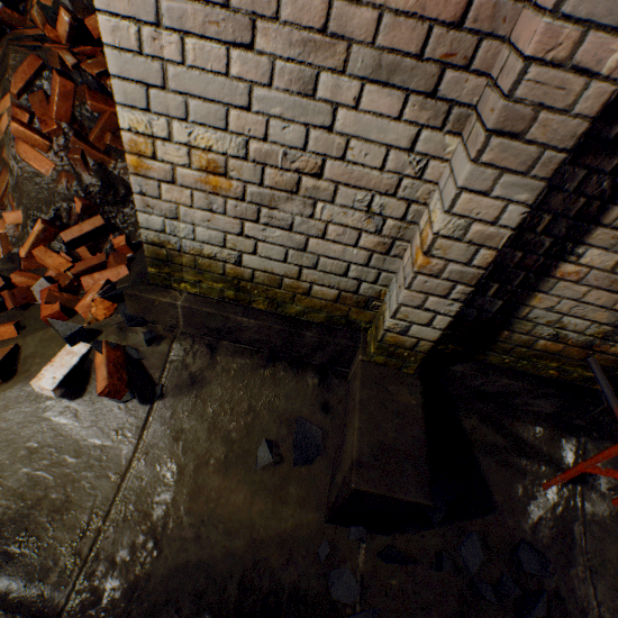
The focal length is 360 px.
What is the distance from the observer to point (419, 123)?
4.35ft

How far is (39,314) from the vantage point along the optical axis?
2394mm

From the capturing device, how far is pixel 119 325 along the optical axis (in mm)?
2100

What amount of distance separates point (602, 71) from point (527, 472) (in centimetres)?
198

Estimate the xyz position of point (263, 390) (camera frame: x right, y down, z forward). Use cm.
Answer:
(-26, 48, 206)

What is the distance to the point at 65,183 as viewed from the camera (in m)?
2.76

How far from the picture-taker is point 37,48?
2716mm

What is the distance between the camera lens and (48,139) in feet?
8.62

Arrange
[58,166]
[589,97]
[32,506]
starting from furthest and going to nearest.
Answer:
[58,166] > [32,506] > [589,97]

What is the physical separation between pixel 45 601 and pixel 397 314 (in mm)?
1964

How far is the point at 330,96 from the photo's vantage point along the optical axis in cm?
131

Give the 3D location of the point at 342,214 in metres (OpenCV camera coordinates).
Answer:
(0.15, -0.41, 1.61)

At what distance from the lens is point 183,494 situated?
179cm

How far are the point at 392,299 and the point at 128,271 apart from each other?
188 cm

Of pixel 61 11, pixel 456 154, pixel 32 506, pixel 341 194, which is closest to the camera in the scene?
pixel 456 154

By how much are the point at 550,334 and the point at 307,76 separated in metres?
1.70

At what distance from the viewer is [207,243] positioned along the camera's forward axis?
1.82 meters

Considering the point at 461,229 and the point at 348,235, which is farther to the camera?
the point at 348,235

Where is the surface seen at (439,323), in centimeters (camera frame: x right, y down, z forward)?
(61, 7, 167)

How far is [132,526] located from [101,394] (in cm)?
65

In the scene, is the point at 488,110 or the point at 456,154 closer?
the point at 488,110

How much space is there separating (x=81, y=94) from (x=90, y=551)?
9.66 feet

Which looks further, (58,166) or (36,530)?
(58,166)
